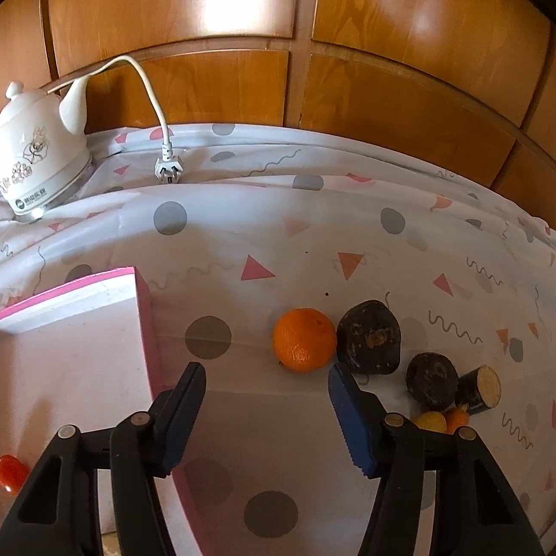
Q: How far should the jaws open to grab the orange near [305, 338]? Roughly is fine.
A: 4 cm
